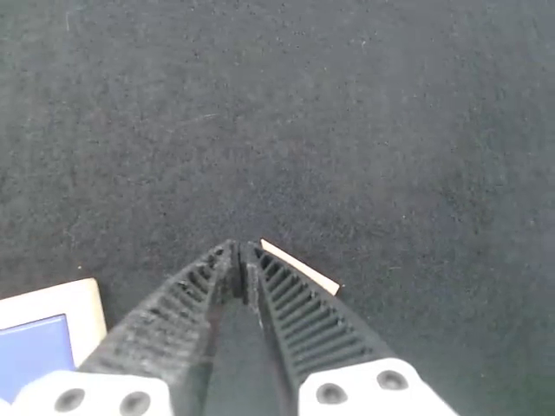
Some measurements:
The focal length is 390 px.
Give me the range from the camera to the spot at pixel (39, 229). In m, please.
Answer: 0.154 m
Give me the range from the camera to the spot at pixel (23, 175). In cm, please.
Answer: 15.6 cm
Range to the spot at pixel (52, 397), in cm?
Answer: 7.0 cm
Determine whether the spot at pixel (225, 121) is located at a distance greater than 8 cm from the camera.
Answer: yes
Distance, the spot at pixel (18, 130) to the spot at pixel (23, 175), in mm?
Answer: 19 mm
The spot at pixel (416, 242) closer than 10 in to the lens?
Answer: yes
